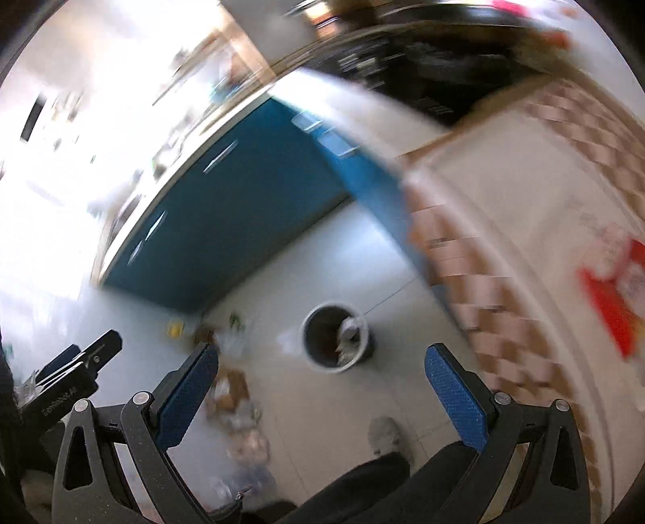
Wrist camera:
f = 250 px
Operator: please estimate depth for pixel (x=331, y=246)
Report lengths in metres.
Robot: About 1.257 metres from the camera.
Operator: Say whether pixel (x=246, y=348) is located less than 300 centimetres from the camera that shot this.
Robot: yes
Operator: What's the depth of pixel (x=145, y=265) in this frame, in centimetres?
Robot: It's 100.9 centimetres away.
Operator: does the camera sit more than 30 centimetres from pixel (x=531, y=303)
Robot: no
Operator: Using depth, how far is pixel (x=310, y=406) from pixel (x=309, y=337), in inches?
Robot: roughly 14.9 inches
